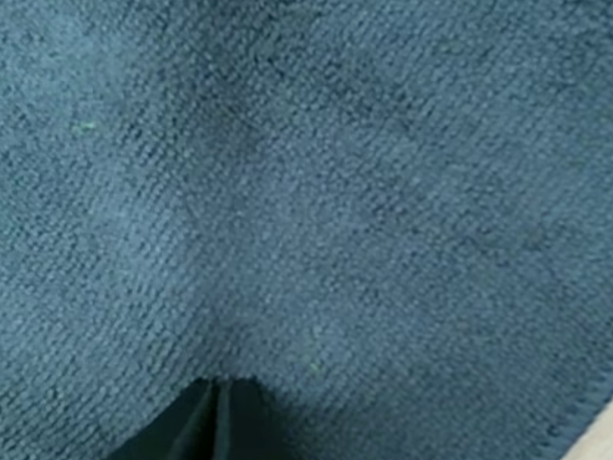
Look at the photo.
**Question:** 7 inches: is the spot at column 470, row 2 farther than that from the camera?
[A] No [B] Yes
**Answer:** A

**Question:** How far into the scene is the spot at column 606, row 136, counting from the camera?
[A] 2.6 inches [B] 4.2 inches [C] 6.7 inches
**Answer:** B

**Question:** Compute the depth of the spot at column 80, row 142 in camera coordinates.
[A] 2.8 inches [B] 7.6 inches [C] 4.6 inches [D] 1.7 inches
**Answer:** C

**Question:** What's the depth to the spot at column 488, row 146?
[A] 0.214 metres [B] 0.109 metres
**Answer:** B

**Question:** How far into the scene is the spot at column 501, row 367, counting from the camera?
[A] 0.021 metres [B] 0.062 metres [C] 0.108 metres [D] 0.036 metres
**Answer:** C

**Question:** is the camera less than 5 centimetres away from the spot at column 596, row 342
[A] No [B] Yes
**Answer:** A

